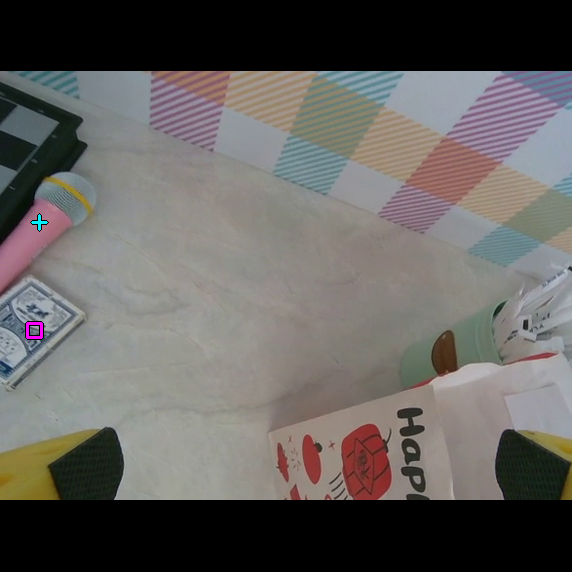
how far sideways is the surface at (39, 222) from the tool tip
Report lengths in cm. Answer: 26.4 centimetres left
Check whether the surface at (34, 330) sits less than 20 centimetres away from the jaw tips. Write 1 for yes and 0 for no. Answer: 0
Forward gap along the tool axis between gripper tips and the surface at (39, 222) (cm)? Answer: 30.5 centimetres
